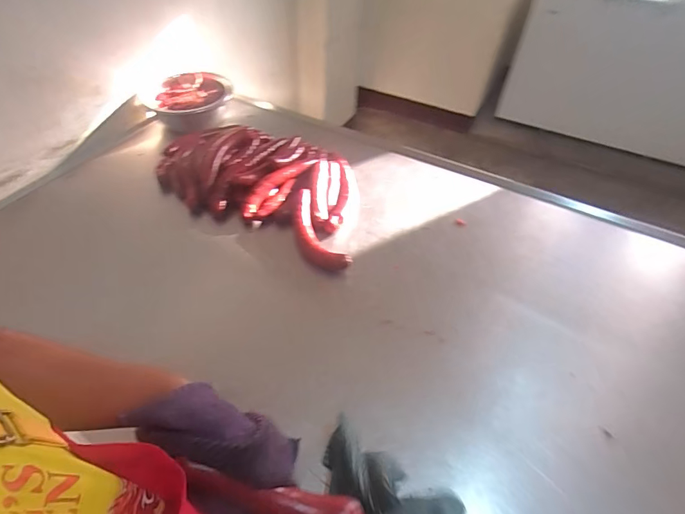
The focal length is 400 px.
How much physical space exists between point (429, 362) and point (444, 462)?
178 mm

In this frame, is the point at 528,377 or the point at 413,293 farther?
the point at 413,293

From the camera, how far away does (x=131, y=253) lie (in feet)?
3.464

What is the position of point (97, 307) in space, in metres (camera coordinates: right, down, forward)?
(-0.612, 0.126, 0.977)

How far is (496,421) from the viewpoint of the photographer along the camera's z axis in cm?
73.9

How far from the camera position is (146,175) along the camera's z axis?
1137mm

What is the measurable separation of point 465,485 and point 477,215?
62.4cm

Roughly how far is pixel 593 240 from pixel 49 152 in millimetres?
1491

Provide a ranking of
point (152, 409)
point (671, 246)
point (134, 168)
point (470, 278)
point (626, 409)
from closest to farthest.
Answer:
point (152, 409) < point (626, 409) < point (470, 278) < point (671, 246) < point (134, 168)

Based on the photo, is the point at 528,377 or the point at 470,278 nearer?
the point at 528,377

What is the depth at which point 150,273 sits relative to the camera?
3.324 feet

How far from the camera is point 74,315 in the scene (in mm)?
965

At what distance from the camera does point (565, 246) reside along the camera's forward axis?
1028 mm

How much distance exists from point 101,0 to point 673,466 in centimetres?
132.9

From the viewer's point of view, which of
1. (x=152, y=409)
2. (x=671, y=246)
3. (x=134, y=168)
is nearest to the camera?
(x=152, y=409)

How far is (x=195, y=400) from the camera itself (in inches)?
18.28

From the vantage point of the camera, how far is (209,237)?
1025mm

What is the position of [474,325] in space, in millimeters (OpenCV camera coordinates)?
(265, 138, 850)

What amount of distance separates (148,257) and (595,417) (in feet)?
3.382

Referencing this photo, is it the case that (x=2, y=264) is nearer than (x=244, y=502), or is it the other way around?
(x=244, y=502)

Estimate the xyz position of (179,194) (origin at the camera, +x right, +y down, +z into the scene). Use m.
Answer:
(-0.454, -0.174, 1.086)

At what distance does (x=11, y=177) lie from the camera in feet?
3.343

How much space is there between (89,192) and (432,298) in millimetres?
990
